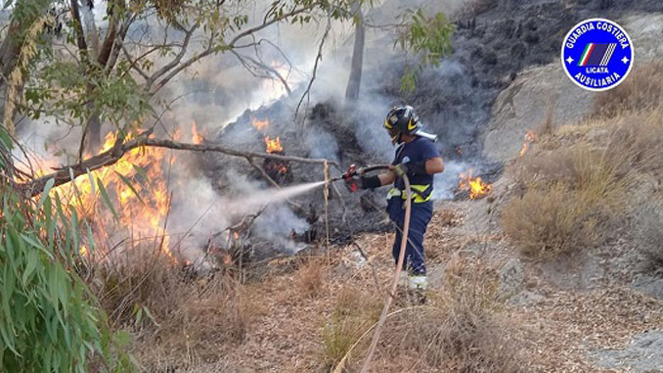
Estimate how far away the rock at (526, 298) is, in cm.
582.4
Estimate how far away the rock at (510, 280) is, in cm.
609.0
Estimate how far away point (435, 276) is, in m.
6.684
